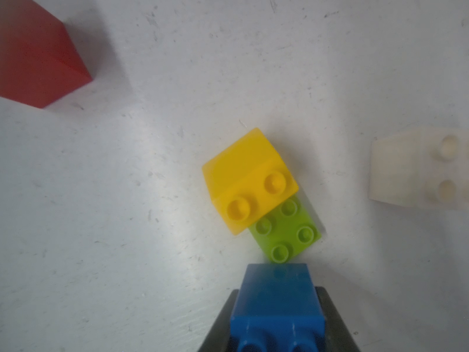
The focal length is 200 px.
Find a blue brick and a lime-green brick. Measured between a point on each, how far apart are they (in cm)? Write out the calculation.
Blue brick: pixel (276, 289), depth ≈ 8.2 cm
Lime-green brick: pixel (290, 235), depth ≈ 10.1 cm
Difference in the image plane ≈ 1.8 cm
Depth difference = 10.1 - 8.2 = 1.9 cm
Straight-line distance = √(difference in the image plane² + depth difference²) = √(1.8² + 1.9²) = 2.6 cm
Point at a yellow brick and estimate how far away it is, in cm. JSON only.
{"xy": [247, 176], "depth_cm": 8.1}
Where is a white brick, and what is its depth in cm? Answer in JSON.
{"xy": [427, 170], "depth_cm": 7.9}
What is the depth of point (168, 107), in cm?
10.5
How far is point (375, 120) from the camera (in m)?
0.11
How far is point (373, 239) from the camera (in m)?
0.12
